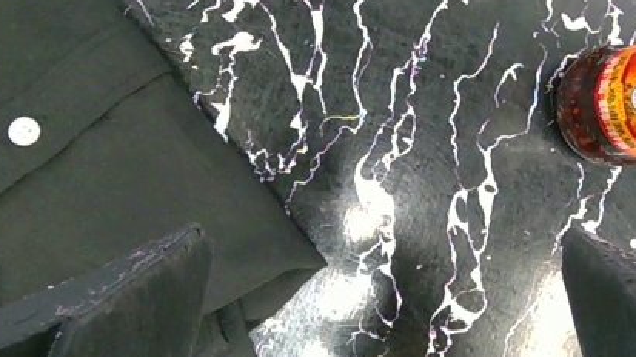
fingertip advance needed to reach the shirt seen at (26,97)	3.8 inches
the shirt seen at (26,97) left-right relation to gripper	Left
